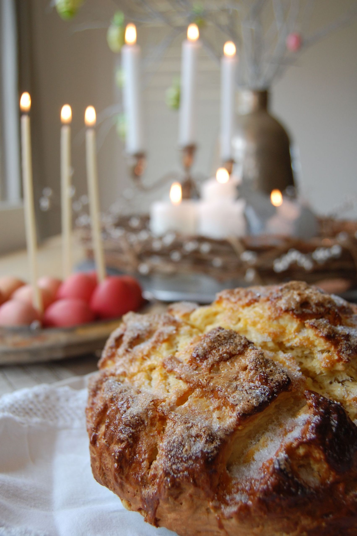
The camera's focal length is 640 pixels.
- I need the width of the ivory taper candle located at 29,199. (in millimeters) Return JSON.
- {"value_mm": 8}
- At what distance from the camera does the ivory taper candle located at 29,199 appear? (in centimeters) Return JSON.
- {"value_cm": 64.9}
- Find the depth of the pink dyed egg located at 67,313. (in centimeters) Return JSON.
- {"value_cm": 61.9}
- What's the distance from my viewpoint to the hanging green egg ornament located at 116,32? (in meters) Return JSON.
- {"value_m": 1.047}
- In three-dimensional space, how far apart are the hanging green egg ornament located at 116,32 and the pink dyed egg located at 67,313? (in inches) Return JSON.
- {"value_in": 23.9}
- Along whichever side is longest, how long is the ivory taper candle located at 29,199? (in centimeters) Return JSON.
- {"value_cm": 22.1}
